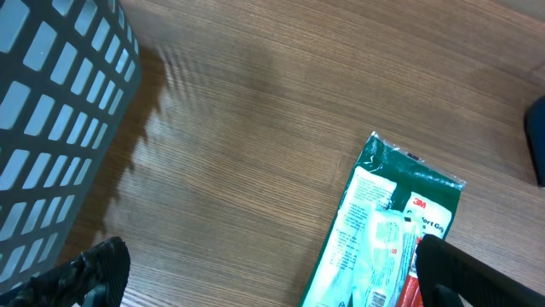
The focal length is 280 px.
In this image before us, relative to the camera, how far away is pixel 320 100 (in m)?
0.340

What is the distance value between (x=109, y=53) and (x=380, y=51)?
0.307 metres

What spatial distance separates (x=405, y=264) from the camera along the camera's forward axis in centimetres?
28.4

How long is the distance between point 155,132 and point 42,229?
0.138 meters

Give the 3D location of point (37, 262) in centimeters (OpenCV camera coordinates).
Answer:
(-20.2, 9.2, 23.3)

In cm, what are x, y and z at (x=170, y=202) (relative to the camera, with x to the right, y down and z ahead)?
(-11.4, 5.4, 30.8)

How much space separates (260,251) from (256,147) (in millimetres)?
119

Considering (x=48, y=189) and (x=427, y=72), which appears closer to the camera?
(x=48, y=189)

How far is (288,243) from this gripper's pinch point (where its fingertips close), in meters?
0.231

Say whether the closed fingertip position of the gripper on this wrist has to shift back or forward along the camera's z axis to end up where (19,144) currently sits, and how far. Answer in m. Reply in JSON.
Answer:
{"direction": "forward", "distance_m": 0.066}

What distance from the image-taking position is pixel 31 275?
0.768 ft

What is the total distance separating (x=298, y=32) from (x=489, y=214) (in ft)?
1.086

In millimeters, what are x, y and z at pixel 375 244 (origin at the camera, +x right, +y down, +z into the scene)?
(105, 93, 283)

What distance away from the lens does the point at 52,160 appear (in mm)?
198

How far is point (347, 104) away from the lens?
342 mm

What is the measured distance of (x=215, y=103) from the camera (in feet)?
1.072

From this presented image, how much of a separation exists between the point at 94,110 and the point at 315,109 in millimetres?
229

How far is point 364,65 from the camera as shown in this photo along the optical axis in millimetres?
351

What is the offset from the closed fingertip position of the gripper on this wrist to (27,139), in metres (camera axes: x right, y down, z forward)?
(-0.149, -0.043, 0.072)

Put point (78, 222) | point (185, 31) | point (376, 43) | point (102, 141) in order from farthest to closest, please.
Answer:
1. point (376, 43)
2. point (185, 31)
3. point (78, 222)
4. point (102, 141)

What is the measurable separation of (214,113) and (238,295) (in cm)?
20.6

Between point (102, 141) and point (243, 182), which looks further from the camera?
point (243, 182)

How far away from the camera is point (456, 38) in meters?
0.369

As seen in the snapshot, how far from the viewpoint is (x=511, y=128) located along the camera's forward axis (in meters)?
0.360

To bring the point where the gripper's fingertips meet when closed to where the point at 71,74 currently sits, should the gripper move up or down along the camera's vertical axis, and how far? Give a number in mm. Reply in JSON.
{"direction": "up", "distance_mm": 87}

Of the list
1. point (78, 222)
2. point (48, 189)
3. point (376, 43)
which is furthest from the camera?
point (376, 43)
